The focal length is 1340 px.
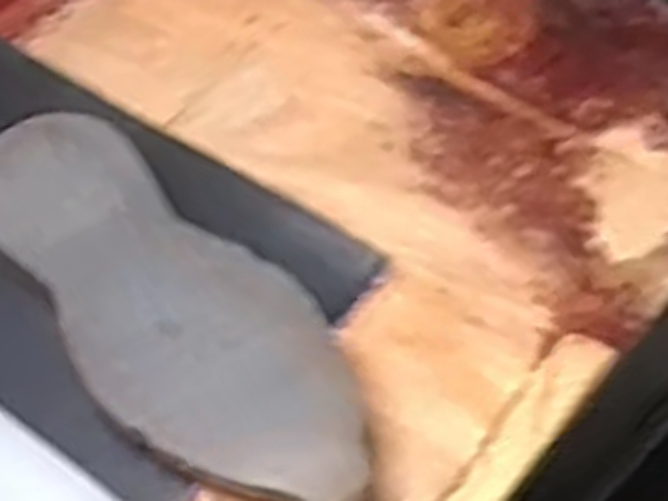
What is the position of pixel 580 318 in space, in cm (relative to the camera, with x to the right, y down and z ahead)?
(11.8, 3.3, 65.7)

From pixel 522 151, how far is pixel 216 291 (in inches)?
7.62

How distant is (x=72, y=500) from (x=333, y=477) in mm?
114

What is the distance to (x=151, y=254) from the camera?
648mm

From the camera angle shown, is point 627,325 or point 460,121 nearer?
point 627,325

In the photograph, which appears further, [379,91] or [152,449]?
[379,91]

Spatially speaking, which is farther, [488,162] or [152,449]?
[488,162]

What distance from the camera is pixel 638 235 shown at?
682mm

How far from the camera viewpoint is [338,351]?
62.2 centimetres

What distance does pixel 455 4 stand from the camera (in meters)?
0.785

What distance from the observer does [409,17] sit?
0.788m

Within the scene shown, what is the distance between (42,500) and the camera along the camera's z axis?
1.881 feet

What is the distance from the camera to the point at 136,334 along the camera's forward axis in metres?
0.622

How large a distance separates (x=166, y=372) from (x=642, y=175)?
27.3 centimetres

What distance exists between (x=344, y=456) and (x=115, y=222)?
0.549ft

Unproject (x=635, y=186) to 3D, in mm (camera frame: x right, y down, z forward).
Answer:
(155, -33, 706)

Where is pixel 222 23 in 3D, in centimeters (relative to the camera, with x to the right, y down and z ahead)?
(-6.5, -13.3, 78.6)

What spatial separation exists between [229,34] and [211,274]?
200 millimetres

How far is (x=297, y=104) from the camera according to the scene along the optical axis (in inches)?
29.13

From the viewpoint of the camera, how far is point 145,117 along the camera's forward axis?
2.443ft

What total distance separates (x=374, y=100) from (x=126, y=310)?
0.200 meters
